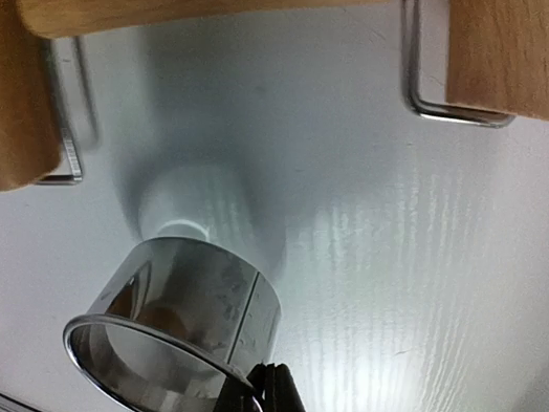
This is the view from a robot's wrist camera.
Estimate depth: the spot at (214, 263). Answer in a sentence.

The spot at (214, 263) has a depth from the camera of 97 millimeters.

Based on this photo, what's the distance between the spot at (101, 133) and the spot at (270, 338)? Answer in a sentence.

The vector from the spot at (101, 133) to the spot at (270, 338) has a length of 85 millimeters.

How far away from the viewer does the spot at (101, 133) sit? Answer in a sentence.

Relative to the camera, the spot at (101, 133) sits at a depth of 110 millimeters.

